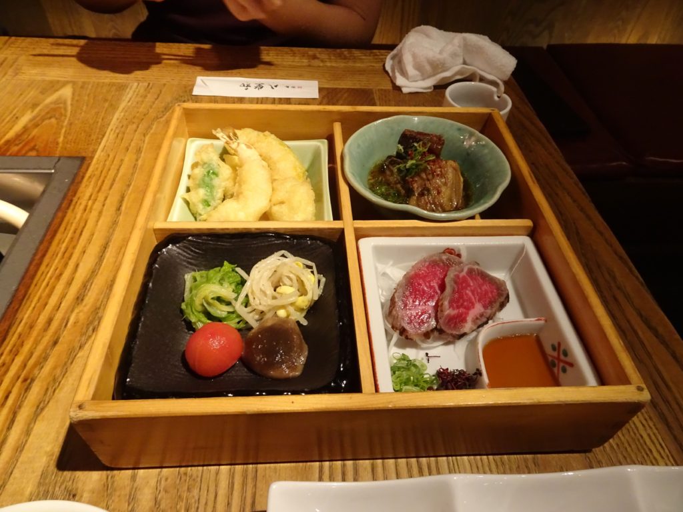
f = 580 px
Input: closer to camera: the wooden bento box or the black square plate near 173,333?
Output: The wooden bento box.
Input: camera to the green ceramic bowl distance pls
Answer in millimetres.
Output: 409 millimetres.
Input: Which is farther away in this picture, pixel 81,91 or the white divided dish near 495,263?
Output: Pixel 81,91.
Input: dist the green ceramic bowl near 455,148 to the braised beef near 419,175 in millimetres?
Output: 49 millimetres.
